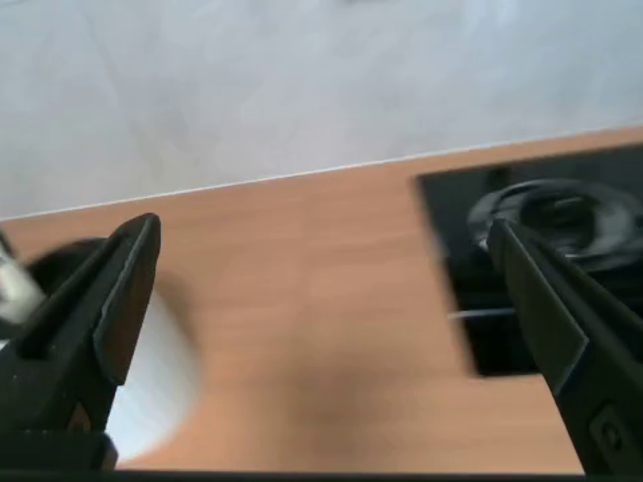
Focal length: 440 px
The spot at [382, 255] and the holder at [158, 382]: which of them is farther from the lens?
It would be the spot at [382, 255].
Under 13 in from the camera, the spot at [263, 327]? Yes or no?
No.
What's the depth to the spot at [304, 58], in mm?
Roughly 763 mm.
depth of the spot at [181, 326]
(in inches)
Maybe 23.7 in.
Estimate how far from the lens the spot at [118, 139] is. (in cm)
That's 86.9 cm.
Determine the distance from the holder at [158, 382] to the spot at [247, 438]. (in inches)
It comes to 4.5 in.
